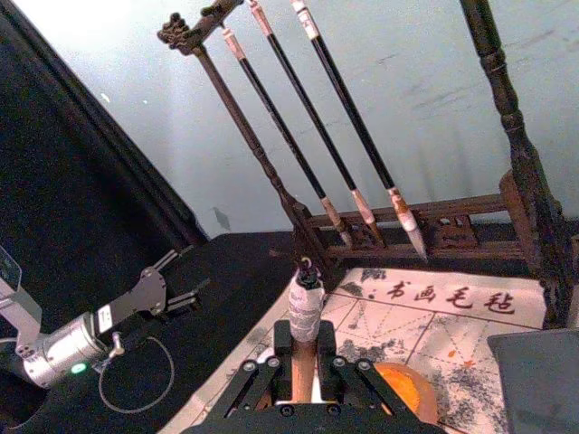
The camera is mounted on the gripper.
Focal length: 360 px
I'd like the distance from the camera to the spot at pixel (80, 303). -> 89.5 cm
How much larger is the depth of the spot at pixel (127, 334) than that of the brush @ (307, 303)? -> 28.9 cm
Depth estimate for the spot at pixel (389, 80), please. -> 38.4 cm
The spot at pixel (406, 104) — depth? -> 38.8 cm
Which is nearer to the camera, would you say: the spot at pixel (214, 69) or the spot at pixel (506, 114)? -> the spot at pixel (506, 114)
